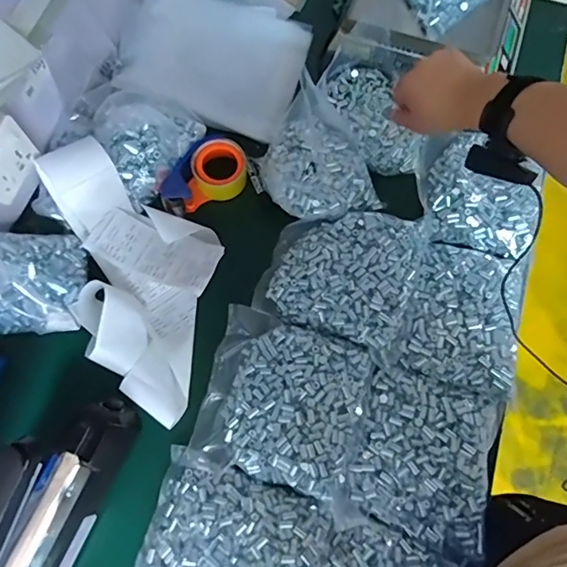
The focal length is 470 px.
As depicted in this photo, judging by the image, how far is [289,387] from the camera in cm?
60.3

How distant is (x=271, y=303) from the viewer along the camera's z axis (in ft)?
2.222

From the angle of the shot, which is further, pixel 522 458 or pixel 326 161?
pixel 522 458

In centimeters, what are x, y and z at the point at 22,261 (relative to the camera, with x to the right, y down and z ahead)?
(-33.6, -2.9, 60.6)

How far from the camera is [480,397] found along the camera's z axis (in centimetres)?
61.4

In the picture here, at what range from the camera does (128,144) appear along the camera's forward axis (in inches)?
27.26

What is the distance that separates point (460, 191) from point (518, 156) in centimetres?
20.5

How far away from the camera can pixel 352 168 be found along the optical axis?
674 millimetres

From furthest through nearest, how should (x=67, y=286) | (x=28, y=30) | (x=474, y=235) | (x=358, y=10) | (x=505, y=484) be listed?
(x=505, y=484)
(x=358, y=10)
(x=474, y=235)
(x=67, y=286)
(x=28, y=30)

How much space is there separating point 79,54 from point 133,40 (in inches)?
4.52

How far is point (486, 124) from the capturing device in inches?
19.02

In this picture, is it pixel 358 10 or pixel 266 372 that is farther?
pixel 358 10

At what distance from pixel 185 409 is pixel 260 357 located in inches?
4.76

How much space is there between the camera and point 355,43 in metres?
0.735

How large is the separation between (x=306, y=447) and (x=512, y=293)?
1.157ft

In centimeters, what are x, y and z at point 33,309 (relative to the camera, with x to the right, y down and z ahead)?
(-32.1, 3.4, 60.5)

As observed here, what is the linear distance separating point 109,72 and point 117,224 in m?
0.290

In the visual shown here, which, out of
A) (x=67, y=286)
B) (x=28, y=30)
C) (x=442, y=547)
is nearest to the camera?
(x=28, y=30)

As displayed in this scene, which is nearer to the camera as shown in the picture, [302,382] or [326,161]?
[302,382]

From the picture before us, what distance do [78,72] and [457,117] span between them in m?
0.558

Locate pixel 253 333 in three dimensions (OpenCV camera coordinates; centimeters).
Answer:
(-4.2, 7.1, 66.3)

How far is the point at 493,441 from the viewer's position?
0.600 metres

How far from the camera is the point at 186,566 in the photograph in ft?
1.820
